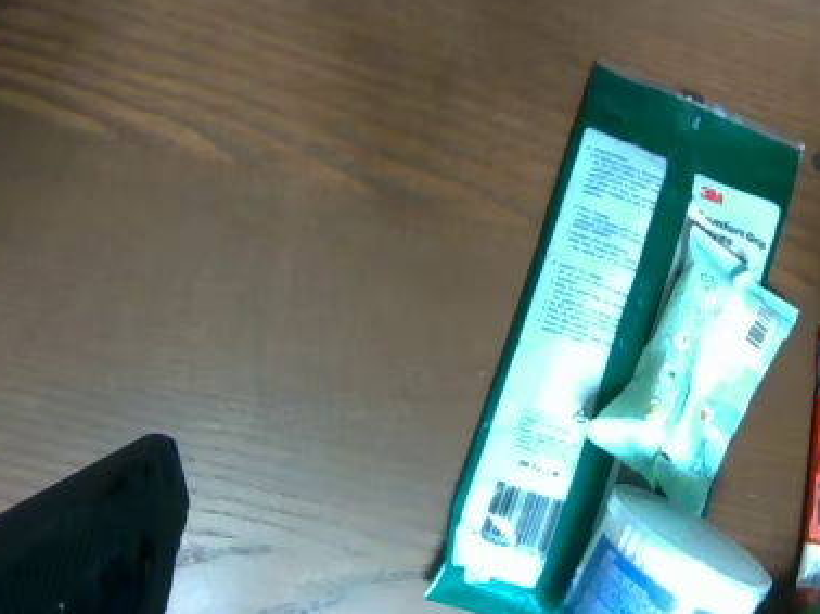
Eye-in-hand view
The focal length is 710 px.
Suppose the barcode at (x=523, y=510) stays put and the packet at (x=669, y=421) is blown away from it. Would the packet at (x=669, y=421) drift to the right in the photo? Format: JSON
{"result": "yes"}
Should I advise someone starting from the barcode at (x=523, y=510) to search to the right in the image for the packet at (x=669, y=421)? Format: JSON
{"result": "yes"}
